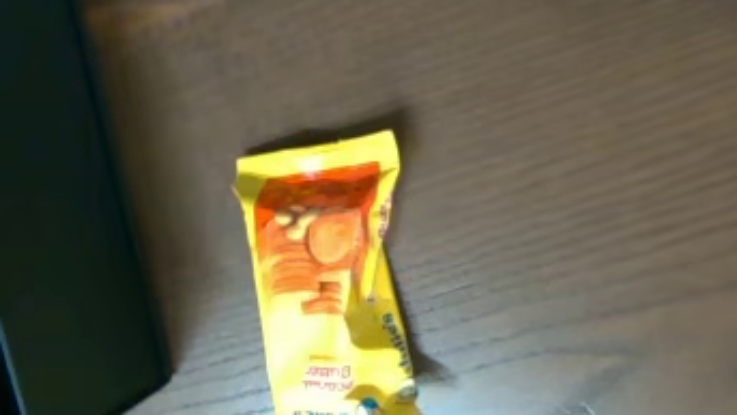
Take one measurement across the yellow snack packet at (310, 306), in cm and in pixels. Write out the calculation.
True size ≈ 5.0 cm
Edge pixels: (261, 312), (396, 297)
Size in pixels = sqrt((396 - 261)^2 + (312 - 297)^2) = 136 px
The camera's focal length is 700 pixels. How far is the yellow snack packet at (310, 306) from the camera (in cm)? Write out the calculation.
Depth = focal length * true size / size in pixels = 700 * 5.0 / 136 = 25.7 cm
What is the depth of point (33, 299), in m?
0.215
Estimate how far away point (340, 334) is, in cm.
24.4
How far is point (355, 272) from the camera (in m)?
0.246
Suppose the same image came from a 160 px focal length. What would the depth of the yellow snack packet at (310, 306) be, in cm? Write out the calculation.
Depth = focal length * true size / size in pixels = 160 * 5.0 / 136 = 5.9 cm
